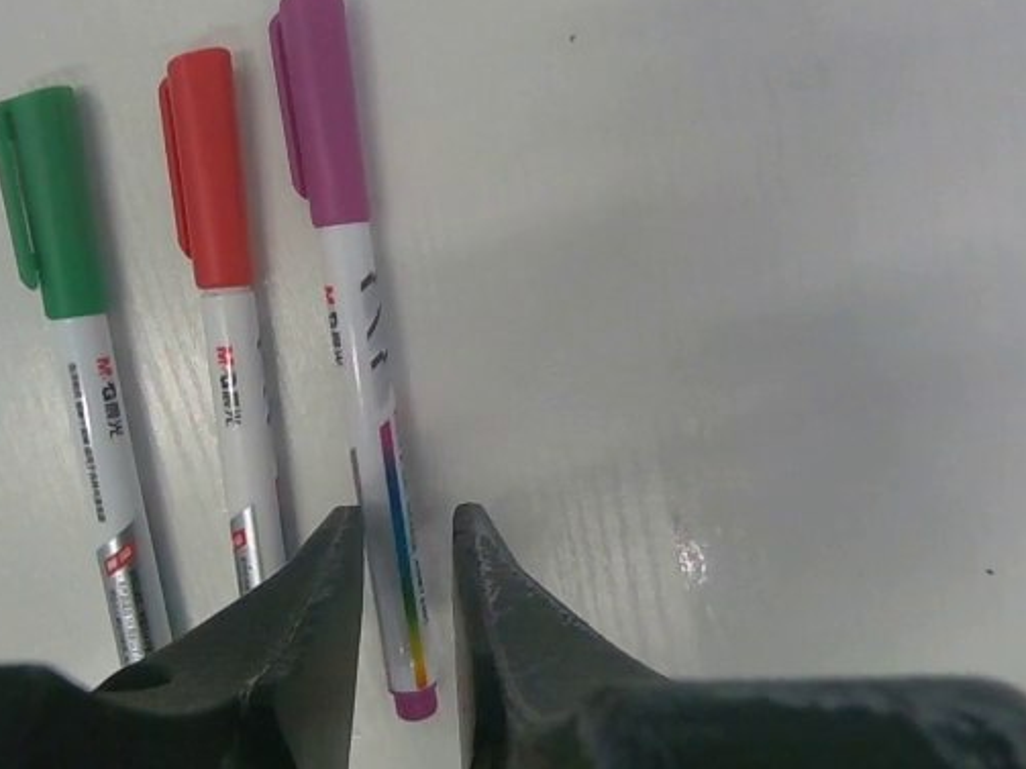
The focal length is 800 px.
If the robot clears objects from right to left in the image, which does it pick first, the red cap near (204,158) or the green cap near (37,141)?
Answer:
the red cap
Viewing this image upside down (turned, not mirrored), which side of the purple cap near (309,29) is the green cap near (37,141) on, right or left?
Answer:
right
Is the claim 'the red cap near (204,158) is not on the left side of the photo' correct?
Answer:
no
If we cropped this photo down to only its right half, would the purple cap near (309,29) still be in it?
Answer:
no
